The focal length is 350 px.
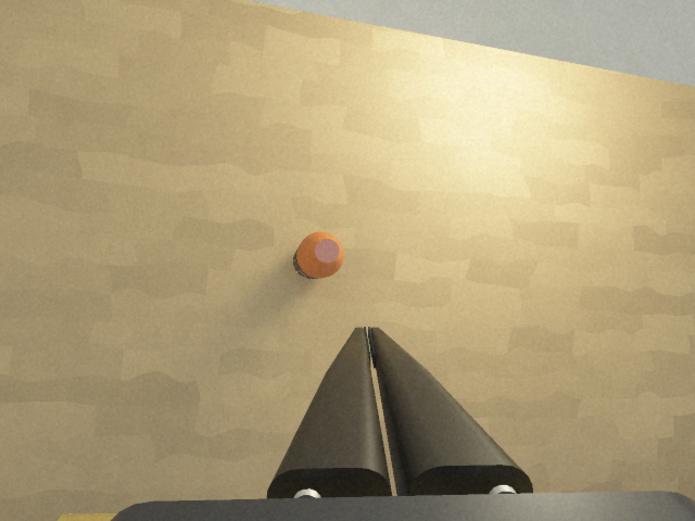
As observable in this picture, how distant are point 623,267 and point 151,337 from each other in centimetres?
95.7

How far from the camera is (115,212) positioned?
58.6 centimetres

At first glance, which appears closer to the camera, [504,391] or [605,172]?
[504,391]

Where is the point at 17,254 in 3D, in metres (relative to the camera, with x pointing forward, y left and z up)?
(0.554, 0.515, 0.009)

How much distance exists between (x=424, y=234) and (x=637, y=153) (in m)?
0.559

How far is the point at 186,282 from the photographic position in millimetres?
600

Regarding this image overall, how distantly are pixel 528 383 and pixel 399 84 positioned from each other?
65.3 centimetres

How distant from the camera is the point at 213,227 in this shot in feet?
2.016

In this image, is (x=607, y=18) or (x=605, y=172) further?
(x=607, y=18)

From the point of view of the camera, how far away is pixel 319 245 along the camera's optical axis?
43.7 centimetres

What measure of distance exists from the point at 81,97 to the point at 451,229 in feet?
2.257

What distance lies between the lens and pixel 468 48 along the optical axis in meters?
0.737

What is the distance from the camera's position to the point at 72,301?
0.565m

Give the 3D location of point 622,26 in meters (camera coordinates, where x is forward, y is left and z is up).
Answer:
(1.987, -1.543, 1.312)

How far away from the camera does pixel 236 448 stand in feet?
1.965

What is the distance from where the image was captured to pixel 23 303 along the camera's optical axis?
21.71 inches

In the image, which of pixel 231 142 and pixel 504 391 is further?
pixel 504 391

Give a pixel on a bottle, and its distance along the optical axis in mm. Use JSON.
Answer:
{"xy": [323, 253], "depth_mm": 437}
